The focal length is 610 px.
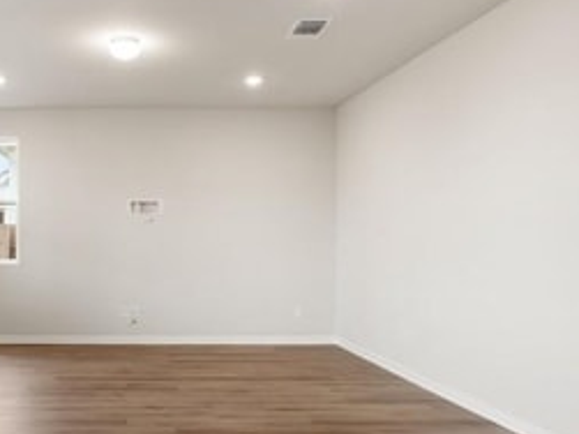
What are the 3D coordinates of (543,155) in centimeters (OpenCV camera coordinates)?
(138, -34, 406)

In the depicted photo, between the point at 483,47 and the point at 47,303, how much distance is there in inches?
193

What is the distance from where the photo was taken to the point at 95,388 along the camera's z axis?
4.55 m

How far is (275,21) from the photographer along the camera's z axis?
14.3 feet

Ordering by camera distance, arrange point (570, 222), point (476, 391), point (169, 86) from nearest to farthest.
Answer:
point (570, 222), point (476, 391), point (169, 86)

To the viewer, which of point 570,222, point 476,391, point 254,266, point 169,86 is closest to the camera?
point 570,222

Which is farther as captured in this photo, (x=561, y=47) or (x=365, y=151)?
(x=365, y=151)

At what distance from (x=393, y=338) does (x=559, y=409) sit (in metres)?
2.20

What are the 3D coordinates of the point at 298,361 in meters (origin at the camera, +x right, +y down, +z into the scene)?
(0.03, 1.43, 6.21)

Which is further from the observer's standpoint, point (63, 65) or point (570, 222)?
point (63, 65)

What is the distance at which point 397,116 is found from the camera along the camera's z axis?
5.96 metres

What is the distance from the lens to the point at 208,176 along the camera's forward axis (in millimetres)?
7046

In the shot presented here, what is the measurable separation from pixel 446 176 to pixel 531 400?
1.75 m

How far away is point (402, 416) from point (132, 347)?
323cm

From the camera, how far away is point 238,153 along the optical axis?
23.4 feet

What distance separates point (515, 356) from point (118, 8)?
3.31 metres

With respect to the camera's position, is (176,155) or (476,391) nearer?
(476,391)

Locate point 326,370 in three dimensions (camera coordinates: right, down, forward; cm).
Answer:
(27, 141, 583)

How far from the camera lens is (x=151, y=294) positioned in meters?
6.83

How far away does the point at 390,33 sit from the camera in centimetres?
488

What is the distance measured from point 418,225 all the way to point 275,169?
216cm

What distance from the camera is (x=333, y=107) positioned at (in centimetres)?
743

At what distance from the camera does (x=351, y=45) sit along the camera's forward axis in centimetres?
509
